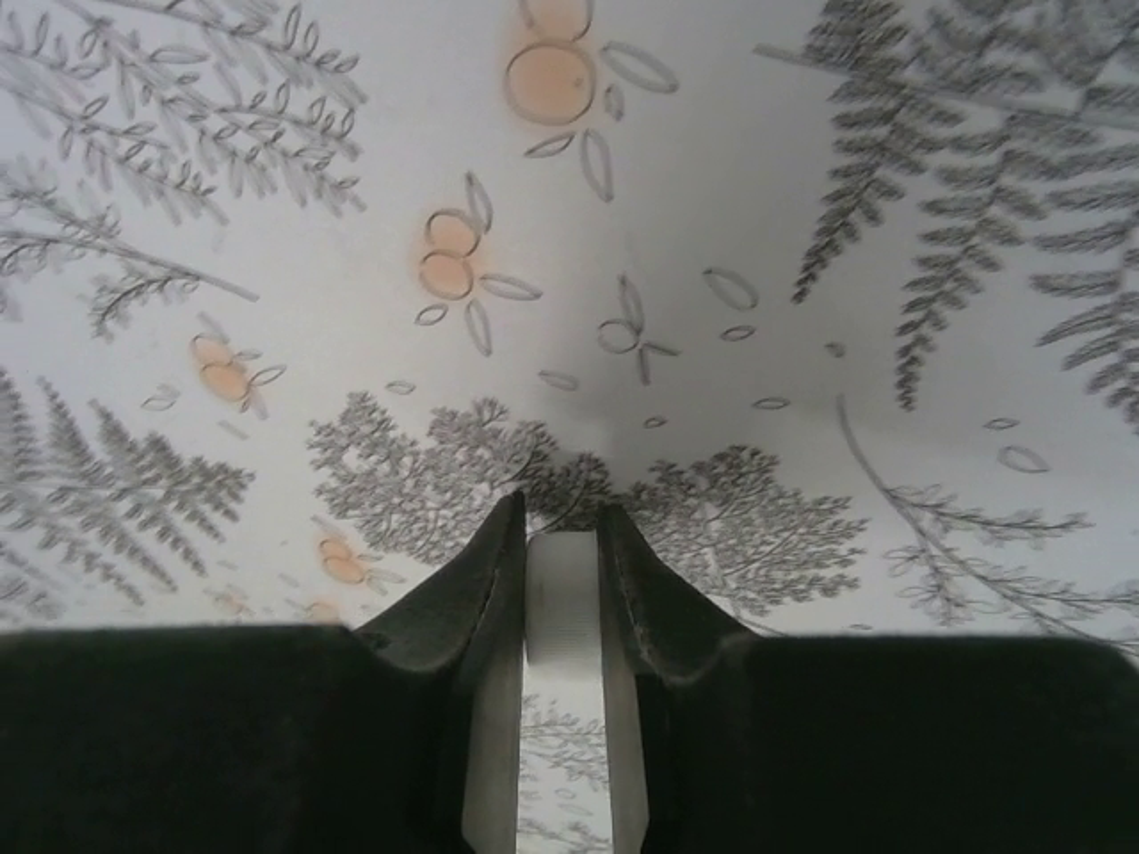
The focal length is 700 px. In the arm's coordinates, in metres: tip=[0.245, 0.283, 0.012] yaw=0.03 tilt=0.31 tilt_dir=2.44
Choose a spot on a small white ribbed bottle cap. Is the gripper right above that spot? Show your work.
Small white ribbed bottle cap: pixel (566, 588)
Spot straight below the gripper: (564, 514)
Gap right in the picture ≈ 0.004 m
Gap up in the picture ≈ -0.002 m
Picture right, in the arm's axes = (cos(yaw), sin(yaw)) = (cos(0.03), sin(0.03)) = (1.000, 0.030)
Picture up, in the arm's axes = (-sin(yaw), cos(yaw)) = (-0.030, 1.000)
Move = gap right × picture right + gap up × picture up = 0.004 × (1.000, 0.030) + (-0.002) × (-0.030, 1.000) = (0.004, -0.002) m
New position = tip + move = (0.245, 0.283) + (0.004, -0.002) = (0.249, 0.281) m
Length of the move = √(0.004² + (-0.002)²) = 0.004 m
Lined up (within 0.02 m)? 0.004 < 0.02, so yes
